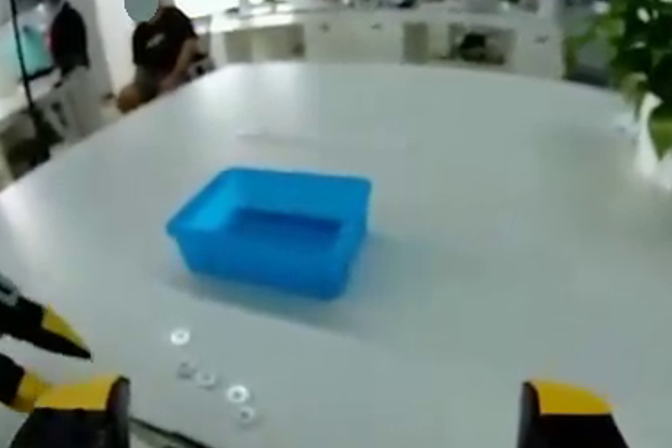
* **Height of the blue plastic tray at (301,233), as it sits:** 55mm
